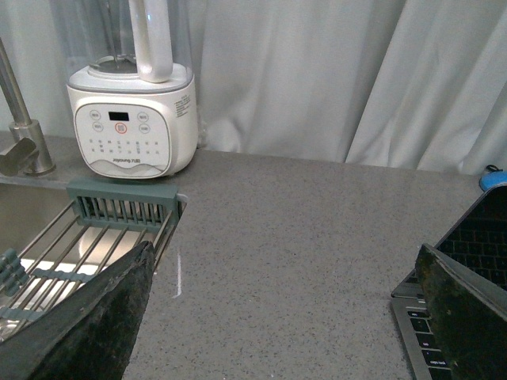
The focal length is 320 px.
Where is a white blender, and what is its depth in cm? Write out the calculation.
Pixel: (131, 86)
Edge pixels: (69, 93), (193, 79)
Span in pixels = √((193 - 69)² + (93 - 79)²) = 125 px
Physical span ≈ 19.9 cm
Distance from the camera = focal length × physical span / span in pixels = 320 × 19.9 / 125 = 50.9 cm
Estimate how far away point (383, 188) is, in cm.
62.5
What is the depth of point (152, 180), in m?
0.58
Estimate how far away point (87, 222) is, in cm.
59.1
